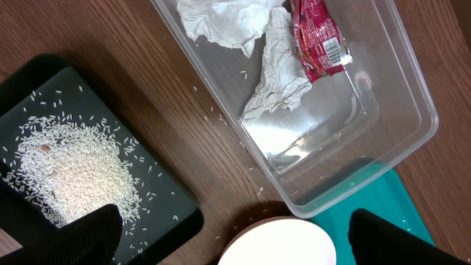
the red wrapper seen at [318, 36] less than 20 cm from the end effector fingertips no
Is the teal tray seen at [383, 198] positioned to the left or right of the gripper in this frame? right
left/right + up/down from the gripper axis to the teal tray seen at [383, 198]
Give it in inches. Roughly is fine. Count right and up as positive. [9, -7]
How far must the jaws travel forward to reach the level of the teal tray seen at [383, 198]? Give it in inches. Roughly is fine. 9
